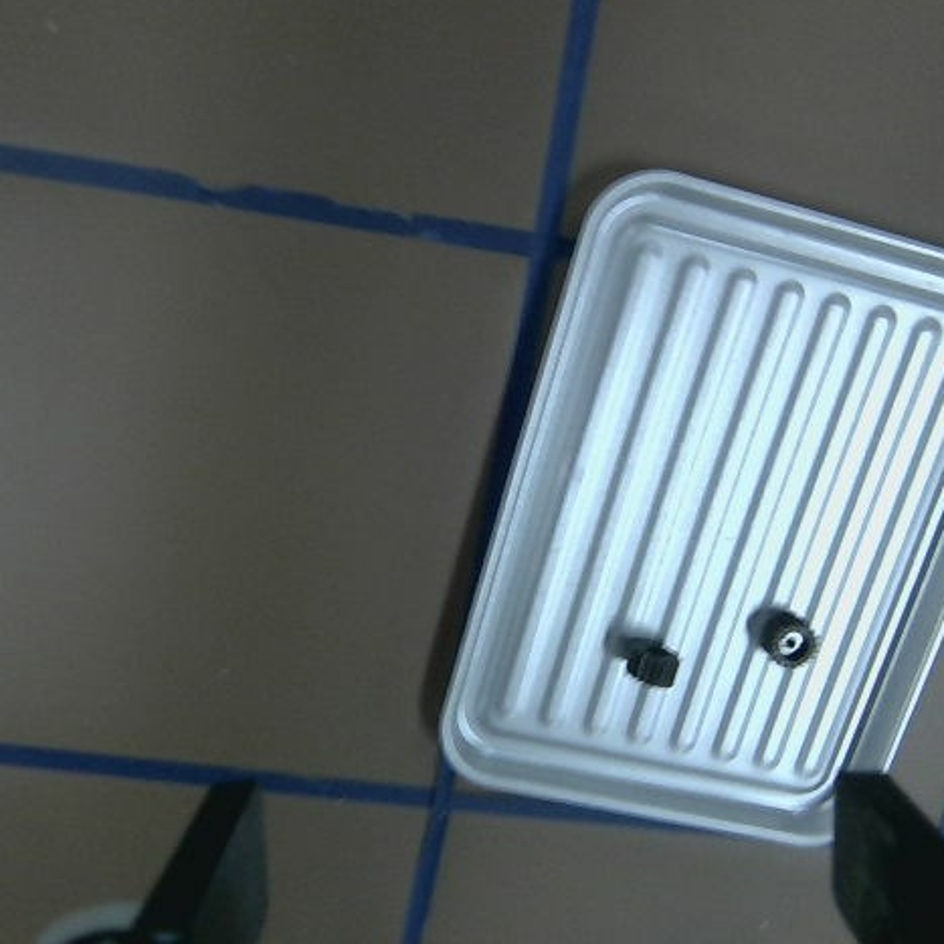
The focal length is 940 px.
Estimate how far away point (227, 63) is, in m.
0.336
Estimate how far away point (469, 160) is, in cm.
35.0
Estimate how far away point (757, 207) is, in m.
0.355
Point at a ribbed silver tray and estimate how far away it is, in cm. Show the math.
Position in the image: (785, 397)
Endpoints: (663, 819), (839, 220)
Size in the image = √((839 - 663)² + (819 - 220)²) = 624 px
Real size ≈ 26.0 cm
Distance from the camera = focal length × real size / size in the image = 940 × 26.0 / 624 = 39.2 cm
